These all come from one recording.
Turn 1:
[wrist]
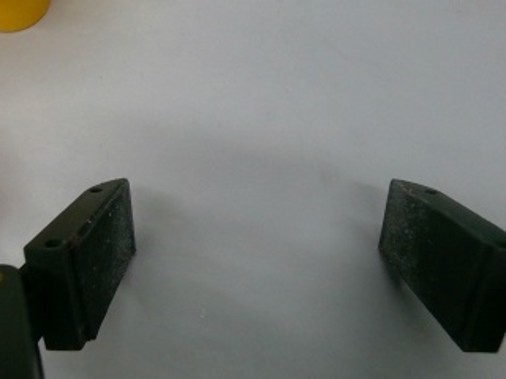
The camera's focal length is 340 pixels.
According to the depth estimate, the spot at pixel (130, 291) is 9 cm from the camera.
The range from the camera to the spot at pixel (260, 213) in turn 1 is 11 cm.
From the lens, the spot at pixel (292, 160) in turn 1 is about 12 cm away.
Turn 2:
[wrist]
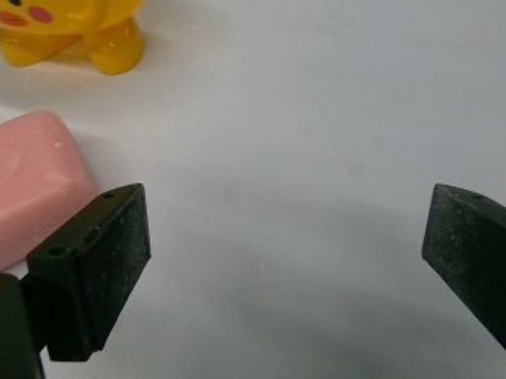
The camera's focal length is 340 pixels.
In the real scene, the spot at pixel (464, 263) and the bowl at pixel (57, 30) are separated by 20 cm, point to point.
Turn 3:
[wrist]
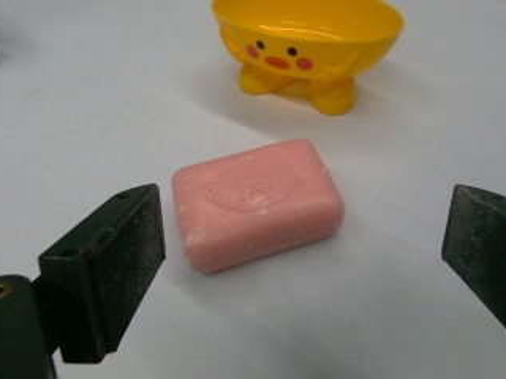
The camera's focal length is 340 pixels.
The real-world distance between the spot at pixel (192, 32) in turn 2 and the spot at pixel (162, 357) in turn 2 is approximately 18 cm.
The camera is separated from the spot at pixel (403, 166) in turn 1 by 12 cm.
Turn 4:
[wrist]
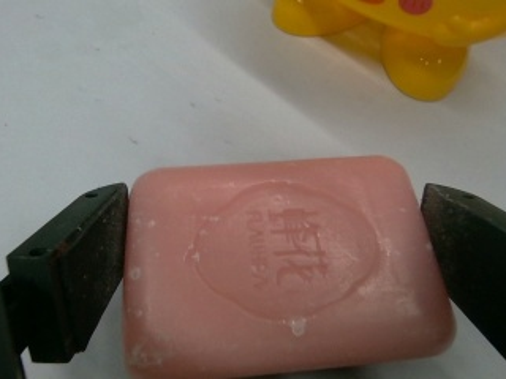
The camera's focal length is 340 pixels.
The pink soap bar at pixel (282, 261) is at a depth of 7 cm.
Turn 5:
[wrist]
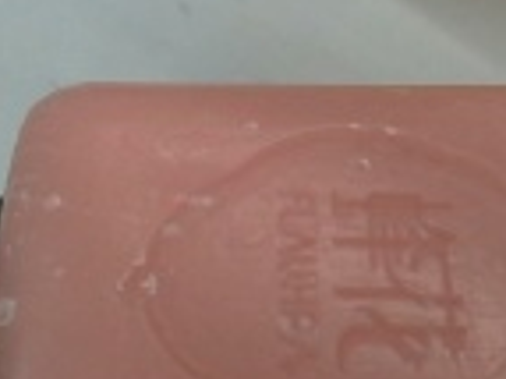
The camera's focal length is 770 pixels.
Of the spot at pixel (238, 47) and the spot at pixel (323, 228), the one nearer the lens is the spot at pixel (323, 228).
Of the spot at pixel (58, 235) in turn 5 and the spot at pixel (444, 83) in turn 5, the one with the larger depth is the spot at pixel (444, 83) in turn 5.
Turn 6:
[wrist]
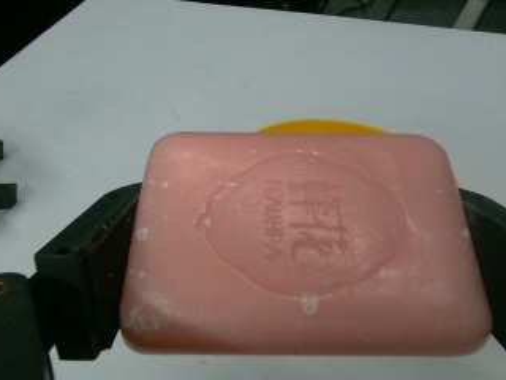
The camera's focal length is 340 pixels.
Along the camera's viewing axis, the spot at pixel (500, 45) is 28 cm out.
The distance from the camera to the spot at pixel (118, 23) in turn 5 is 14 cm.
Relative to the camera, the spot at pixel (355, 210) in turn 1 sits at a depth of 11 cm.
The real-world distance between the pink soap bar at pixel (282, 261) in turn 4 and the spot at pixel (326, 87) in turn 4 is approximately 10 cm.
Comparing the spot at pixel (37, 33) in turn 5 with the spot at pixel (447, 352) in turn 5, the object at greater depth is the spot at pixel (37, 33) in turn 5.
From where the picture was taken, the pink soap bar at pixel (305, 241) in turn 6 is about 7 cm away.
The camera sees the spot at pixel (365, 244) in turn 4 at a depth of 7 cm.
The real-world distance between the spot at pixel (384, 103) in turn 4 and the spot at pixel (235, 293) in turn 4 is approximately 11 cm.
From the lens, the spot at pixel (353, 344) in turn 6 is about 7 cm away.
